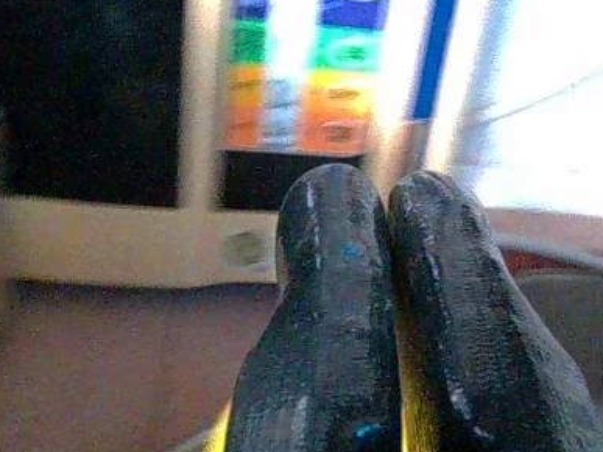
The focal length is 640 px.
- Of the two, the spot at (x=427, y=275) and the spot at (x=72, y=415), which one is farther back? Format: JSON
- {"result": "spot at (x=72, y=415)"}
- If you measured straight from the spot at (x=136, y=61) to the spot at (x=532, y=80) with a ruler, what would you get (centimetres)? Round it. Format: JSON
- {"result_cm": 32}
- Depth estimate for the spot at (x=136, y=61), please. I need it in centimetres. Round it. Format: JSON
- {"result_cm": 26}
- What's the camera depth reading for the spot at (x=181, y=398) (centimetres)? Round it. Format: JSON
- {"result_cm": 28}
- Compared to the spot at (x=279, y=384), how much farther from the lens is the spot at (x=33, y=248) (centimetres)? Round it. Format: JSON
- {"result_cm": 24}
